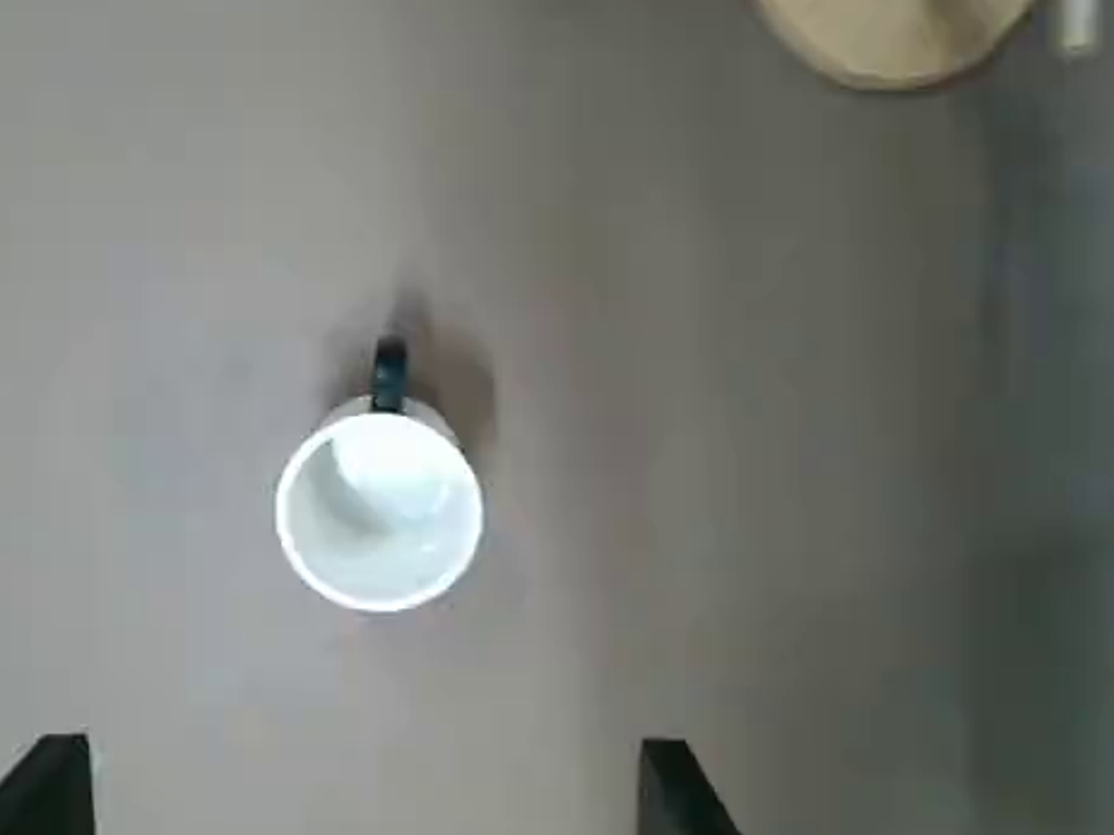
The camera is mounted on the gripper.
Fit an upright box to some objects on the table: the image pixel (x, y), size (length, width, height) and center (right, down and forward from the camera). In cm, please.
1. white mug: [381, 506], [11.6, 9.8, 7.8], [-8.3, 3.6, 46.8] cm

